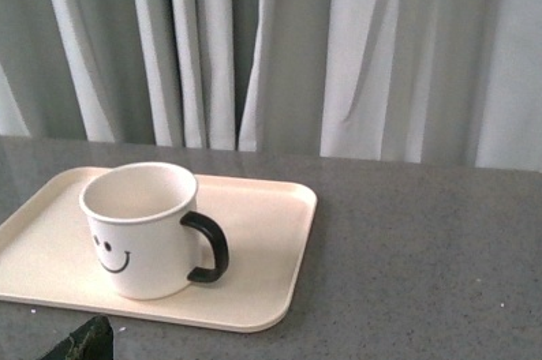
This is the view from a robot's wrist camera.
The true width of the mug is 9 centimeters.
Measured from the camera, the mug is 42 centimeters away.
